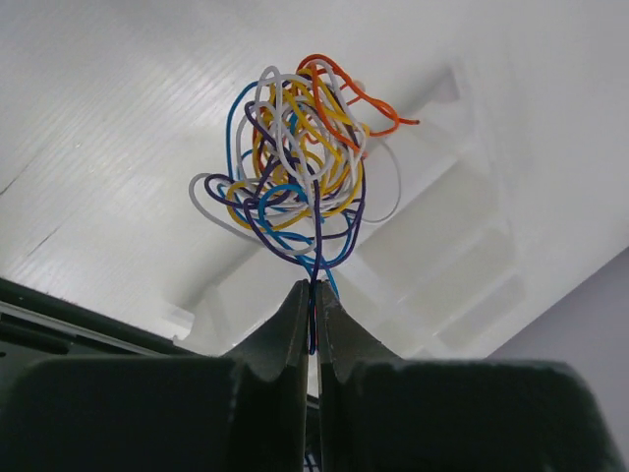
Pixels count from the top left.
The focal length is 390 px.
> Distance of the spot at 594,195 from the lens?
It's 60.0 centimetres away.
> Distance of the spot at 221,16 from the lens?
It's 24.7 centimetres away.
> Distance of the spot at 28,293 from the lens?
It's 31.2 centimetres away.
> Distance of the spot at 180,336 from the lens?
It's 41.2 centimetres away.
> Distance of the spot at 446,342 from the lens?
It's 54.5 centimetres away.
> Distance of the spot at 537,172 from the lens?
It's 50.1 centimetres away.
